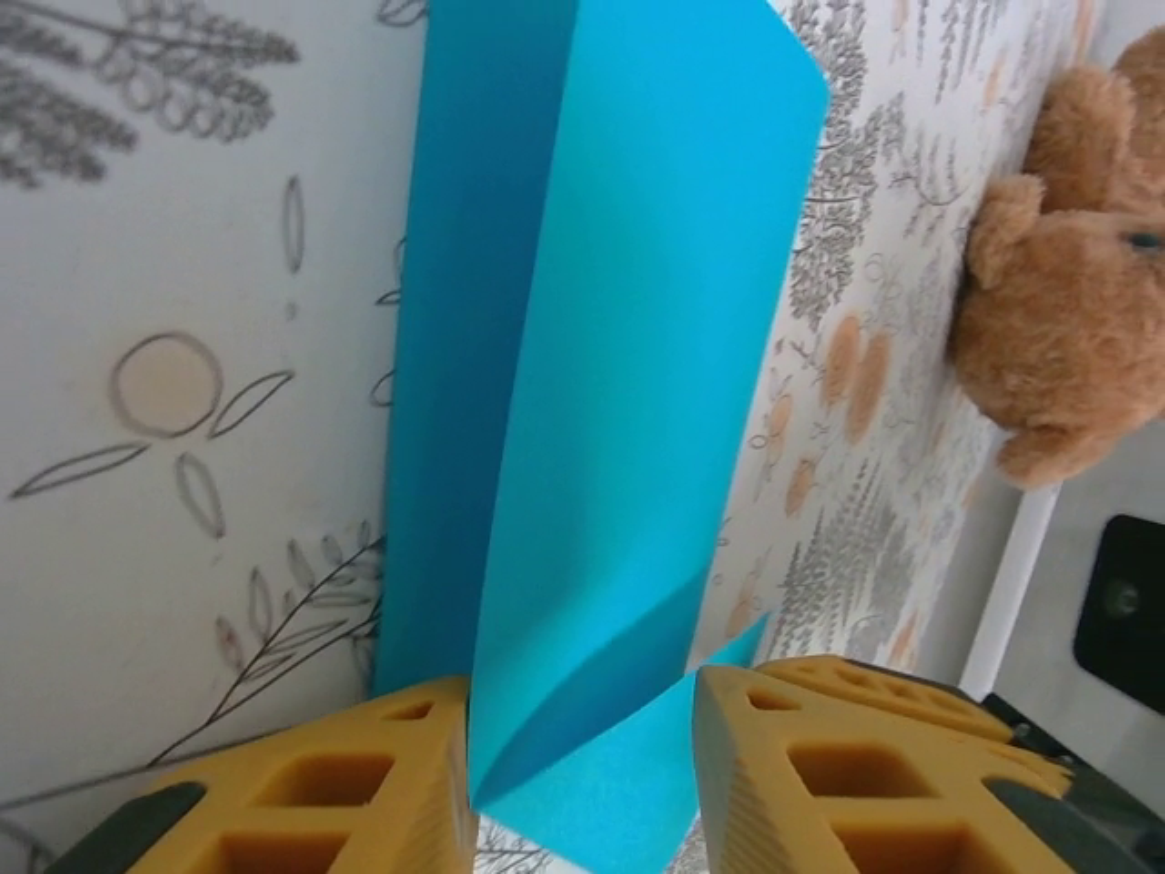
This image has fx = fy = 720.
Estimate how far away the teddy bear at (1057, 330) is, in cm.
31.9
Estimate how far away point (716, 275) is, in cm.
12.2
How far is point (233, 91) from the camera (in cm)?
6.0
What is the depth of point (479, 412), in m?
0.083
